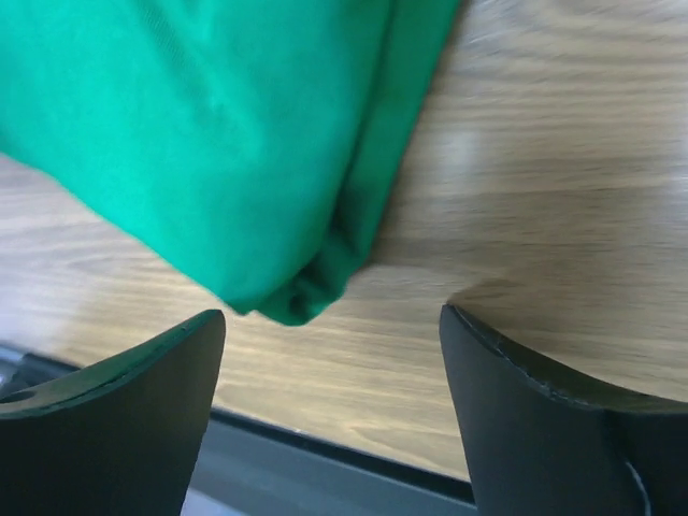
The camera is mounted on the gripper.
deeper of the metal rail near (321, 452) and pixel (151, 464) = The metal rail near (321, 452)
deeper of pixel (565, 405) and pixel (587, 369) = Pixel (587, 369)
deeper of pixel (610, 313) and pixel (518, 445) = Pixel (610, 313)
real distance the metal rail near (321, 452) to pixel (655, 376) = 7.1 in
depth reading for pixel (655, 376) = 4.9 in
